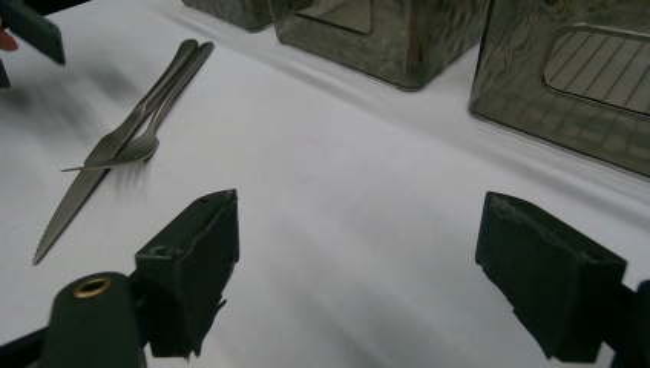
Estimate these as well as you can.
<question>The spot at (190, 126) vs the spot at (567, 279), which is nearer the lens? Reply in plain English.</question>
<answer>It's the spot at (567, 279).</answer>
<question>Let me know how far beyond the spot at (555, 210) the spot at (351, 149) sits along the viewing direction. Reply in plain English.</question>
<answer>The gap is 43 mm.</answer>
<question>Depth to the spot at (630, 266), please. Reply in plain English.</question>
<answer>Around 121 mm.</answer>
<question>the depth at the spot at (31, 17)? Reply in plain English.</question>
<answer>I'd say 210 mm.</answer>
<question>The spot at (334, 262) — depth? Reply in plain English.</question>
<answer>It's about 146 mm away.</answer>
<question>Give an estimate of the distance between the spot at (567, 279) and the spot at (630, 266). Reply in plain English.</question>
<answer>Looks like 86 mm.</answer>
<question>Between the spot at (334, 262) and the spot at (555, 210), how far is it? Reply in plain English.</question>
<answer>About 102 mm, straight-line.</answer>
